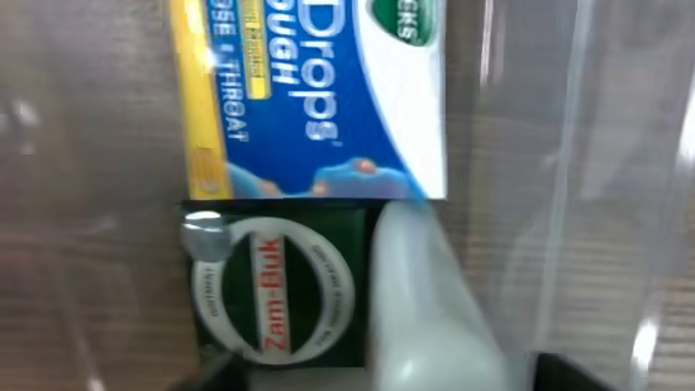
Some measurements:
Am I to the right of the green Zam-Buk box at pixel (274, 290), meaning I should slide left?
yes

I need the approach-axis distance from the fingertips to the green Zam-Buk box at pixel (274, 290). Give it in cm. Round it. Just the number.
4

